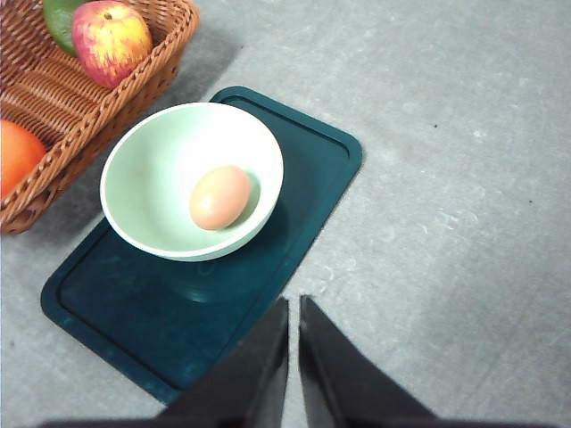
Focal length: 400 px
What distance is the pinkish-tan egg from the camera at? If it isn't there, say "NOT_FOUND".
307 mm

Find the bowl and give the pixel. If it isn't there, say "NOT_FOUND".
column 161, row 160

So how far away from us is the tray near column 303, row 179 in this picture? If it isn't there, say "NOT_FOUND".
364 mm

